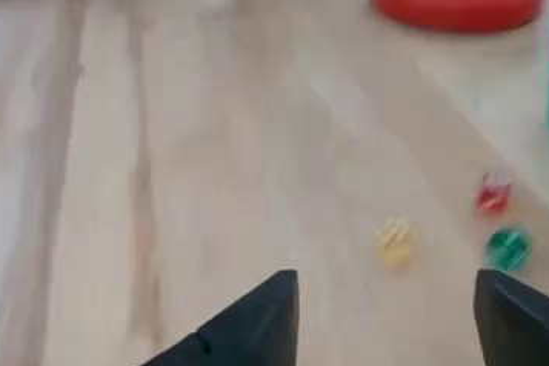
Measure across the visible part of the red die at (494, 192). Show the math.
Real span: about 2.1 cm
Opposite edges: (489, 215), (499, 173)
Apparent span = sqrt((499 - 489)^2 + (215 - 173)^2) = 43 px
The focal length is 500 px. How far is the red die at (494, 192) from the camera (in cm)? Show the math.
Distance from the camera = focal length * real span / apparent span = 500 * 2.1 / 43 = 24.4 cm
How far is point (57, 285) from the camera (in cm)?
22.6
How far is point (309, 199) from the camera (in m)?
0.26
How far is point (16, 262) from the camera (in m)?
0.24
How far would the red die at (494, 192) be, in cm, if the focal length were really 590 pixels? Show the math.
Distance from the camera = focal length * real span / apparent span = 590 * 2.1 / 43 = 28.8 cm
